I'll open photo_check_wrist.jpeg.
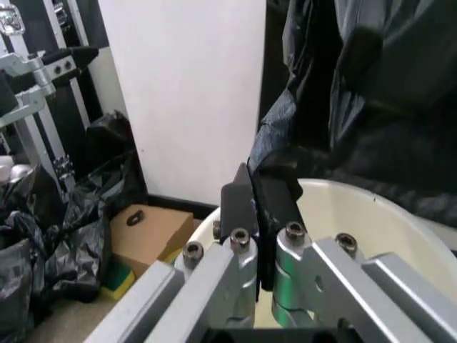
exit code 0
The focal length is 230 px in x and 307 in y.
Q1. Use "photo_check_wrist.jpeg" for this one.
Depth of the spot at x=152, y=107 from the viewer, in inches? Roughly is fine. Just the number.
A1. 30

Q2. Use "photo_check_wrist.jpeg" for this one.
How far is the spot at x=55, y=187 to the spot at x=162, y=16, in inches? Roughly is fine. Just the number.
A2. 31

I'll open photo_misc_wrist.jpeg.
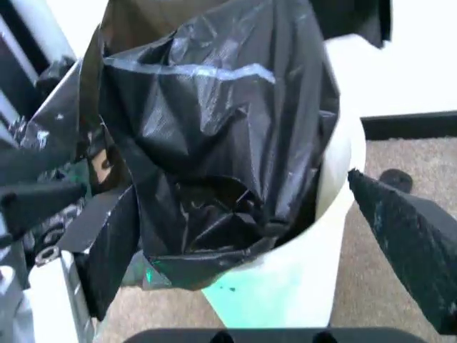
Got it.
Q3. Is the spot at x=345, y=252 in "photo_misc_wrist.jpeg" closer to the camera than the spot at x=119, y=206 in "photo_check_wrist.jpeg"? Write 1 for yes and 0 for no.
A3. 1

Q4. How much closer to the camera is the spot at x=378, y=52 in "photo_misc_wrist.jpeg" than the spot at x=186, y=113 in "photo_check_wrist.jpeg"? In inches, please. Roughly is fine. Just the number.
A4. 8

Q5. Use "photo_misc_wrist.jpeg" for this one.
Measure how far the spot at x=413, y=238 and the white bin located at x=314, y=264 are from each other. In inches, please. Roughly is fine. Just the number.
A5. 6

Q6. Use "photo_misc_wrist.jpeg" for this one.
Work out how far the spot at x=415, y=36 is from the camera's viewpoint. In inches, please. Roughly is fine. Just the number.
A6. 18

